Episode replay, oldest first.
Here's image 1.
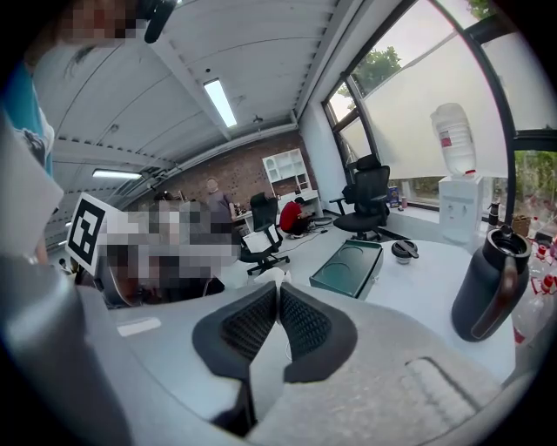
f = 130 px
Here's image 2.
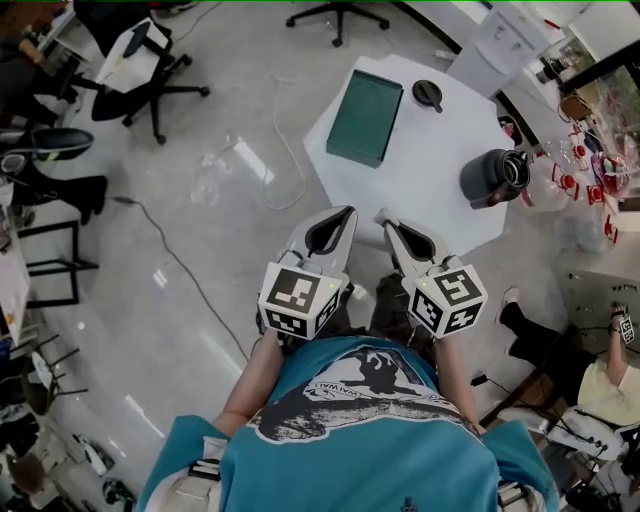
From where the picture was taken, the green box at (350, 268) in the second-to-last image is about 0.35 m away.
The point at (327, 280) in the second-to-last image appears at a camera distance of 0.33 m.
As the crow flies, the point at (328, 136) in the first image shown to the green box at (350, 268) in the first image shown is 2.78 m.
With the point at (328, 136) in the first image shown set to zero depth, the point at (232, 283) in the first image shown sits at -0.57 m.
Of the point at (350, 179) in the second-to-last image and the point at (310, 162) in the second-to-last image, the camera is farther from the point at (310, 162) in the second-to-last image.
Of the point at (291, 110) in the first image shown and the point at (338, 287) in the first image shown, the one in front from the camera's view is the point at (338, 287) in the first image shown.
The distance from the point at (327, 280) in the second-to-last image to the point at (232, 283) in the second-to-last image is 1.79 m.
